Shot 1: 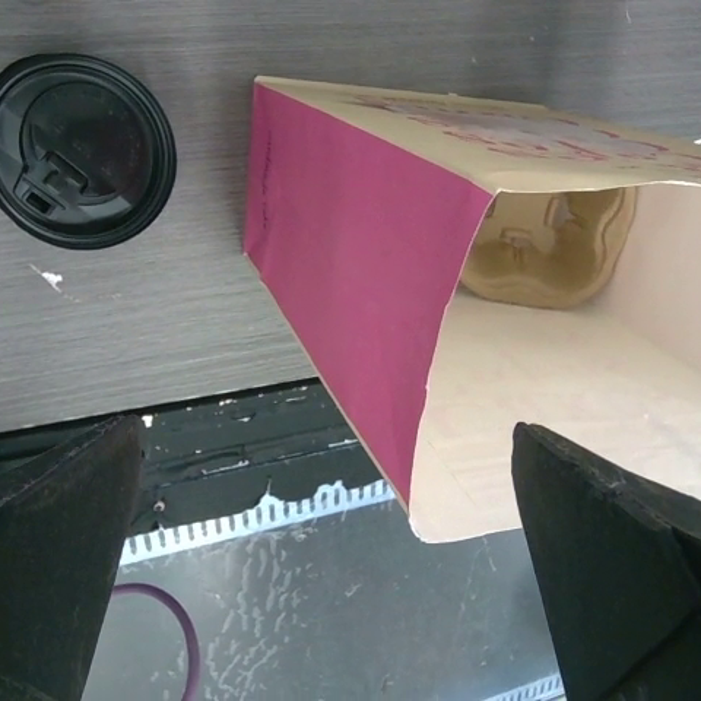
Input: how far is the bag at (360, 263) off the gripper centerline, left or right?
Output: Right 11 millimeters
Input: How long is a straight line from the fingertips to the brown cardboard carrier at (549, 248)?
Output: Roughly 306 millimeters
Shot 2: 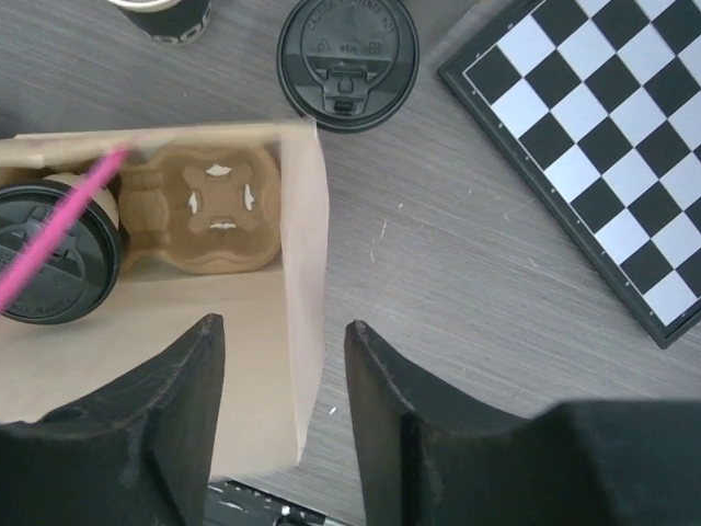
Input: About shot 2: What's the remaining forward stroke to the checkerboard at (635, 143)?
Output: Roughly 253 millimeters
